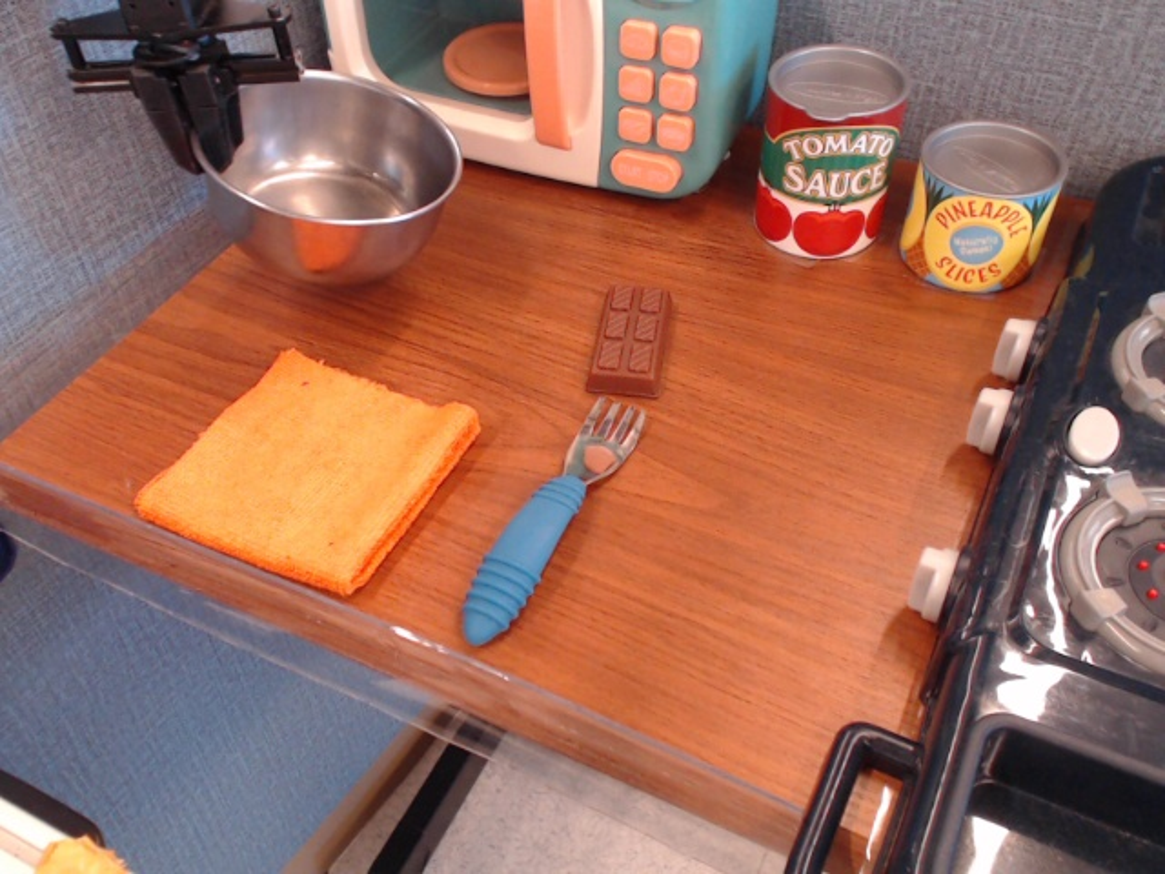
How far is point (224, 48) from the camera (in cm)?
46.4
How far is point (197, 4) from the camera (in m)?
0.451
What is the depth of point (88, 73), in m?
0.471
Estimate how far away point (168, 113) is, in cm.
47.2
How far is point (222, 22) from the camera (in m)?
0.451
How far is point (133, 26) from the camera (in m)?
0.448
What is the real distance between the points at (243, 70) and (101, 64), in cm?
6.4
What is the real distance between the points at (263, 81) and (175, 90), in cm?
4.0
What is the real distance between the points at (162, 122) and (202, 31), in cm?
4.7
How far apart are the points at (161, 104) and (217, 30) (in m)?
0.044
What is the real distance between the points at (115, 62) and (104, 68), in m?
0.006
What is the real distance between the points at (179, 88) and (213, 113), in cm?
2.0
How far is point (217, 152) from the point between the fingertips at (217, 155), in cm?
1.8
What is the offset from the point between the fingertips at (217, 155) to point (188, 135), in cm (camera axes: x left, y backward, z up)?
0.8, 1.6, 0.5
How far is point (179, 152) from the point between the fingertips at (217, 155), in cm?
2.0
